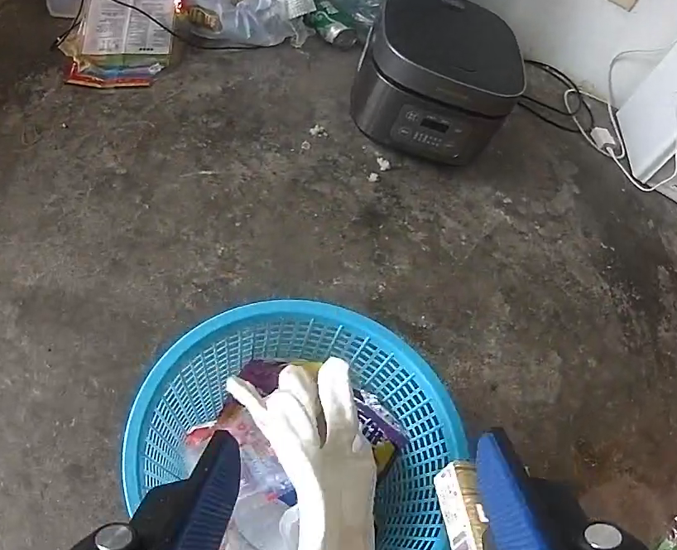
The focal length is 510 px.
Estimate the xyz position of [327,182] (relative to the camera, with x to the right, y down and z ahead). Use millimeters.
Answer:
(-17, -139, 754)

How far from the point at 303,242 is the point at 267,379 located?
11.62 inches

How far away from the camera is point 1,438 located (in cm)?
46.6

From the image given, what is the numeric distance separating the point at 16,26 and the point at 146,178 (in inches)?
21.64

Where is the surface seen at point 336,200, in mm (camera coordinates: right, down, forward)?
(-3, -110, 740)

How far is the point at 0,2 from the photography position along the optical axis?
81.1 cm

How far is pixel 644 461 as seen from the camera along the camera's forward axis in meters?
0.649

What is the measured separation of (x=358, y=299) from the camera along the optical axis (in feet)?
2.190

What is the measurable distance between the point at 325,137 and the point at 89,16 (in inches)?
19.26

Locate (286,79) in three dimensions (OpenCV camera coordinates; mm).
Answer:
(-94, -347, 856)

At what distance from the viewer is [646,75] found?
3.351ft

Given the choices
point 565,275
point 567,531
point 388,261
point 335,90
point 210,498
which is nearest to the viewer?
point 567,531

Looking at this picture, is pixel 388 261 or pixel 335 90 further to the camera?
pixel 335 90

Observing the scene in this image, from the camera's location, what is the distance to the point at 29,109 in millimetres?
698

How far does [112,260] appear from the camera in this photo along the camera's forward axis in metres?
0.610

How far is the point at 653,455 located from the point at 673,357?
0.689ft

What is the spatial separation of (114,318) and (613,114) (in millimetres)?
1202

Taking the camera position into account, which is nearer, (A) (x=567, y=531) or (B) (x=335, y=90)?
(A) (x=567, y=531)

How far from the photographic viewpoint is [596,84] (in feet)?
3.653

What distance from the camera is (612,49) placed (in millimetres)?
1022

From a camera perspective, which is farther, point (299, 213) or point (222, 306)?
point (299, 213)

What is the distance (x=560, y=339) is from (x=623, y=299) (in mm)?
194

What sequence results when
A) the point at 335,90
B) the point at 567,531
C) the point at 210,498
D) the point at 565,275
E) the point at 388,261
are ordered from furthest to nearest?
the point at 335,90 → the point at 565,275 → the point at 388,261 → the point at 210,498 → the point at 567,531
